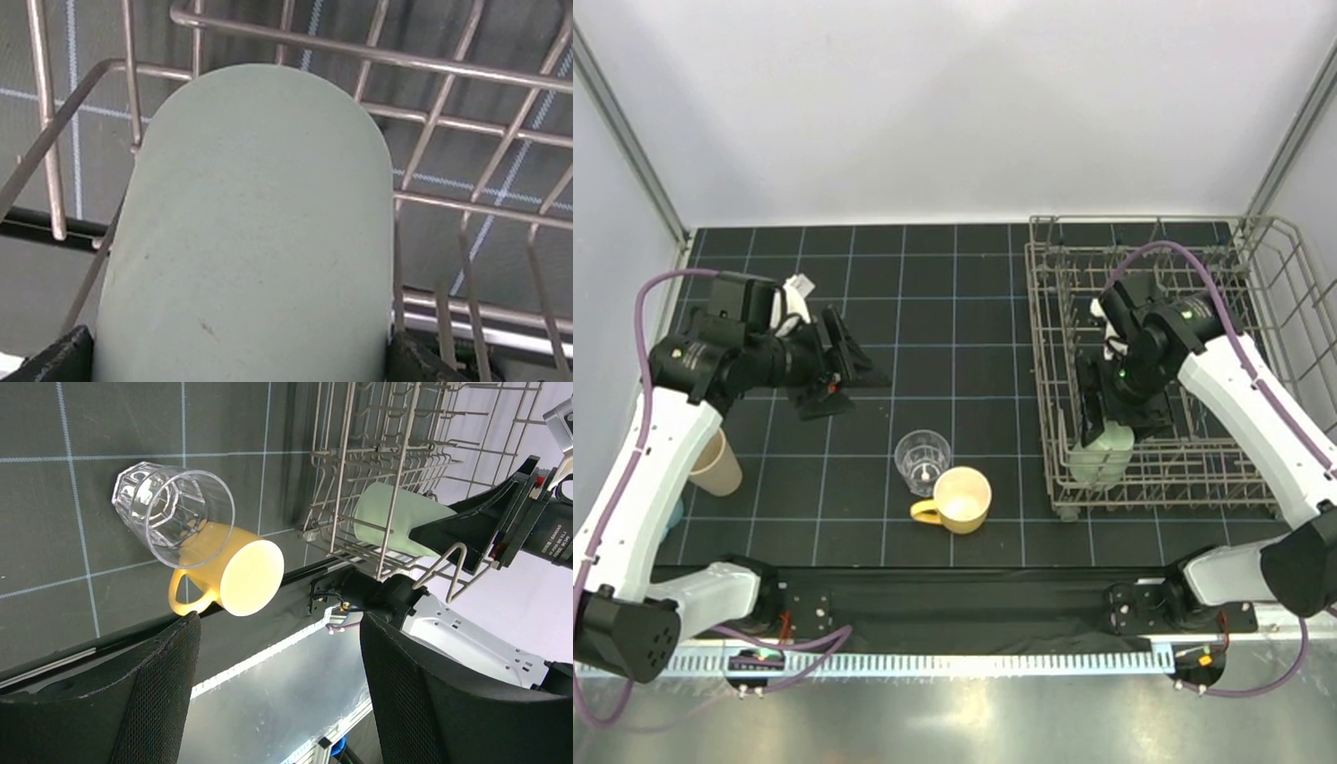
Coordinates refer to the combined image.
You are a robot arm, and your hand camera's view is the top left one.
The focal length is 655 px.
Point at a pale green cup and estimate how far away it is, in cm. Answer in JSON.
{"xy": [244, 279], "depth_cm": 12.4}
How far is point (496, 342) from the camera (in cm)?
37.1
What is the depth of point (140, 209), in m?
0.142
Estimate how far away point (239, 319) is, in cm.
11.9
